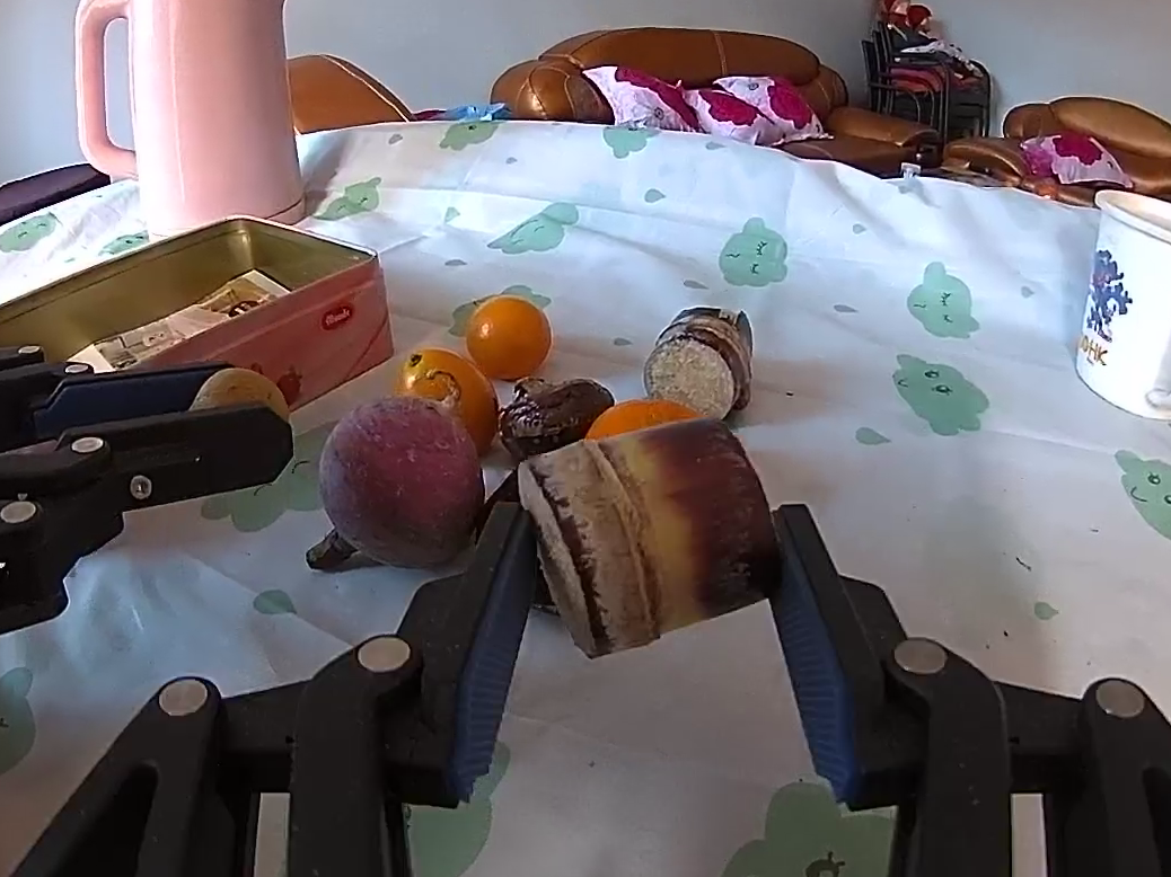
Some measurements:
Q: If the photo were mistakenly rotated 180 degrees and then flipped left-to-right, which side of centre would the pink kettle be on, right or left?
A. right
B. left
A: B
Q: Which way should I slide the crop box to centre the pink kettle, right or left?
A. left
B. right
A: A
